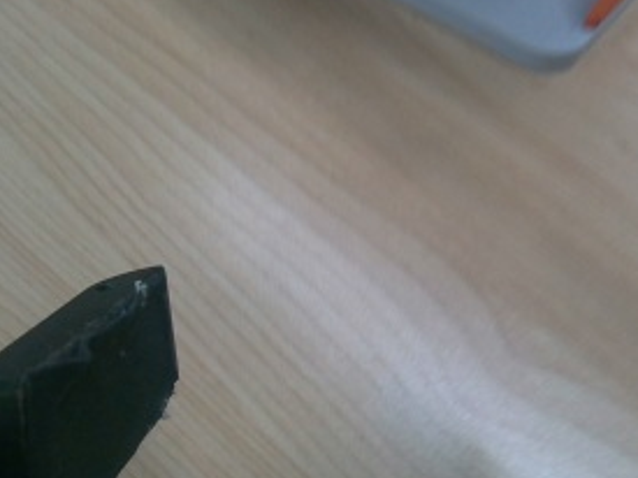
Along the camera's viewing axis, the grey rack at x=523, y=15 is 24.0 centimeters out.
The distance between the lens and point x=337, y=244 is 19.1 centimeters.
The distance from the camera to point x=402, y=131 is 21.7 centimeters.
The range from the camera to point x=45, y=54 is 25.1 centimeters.
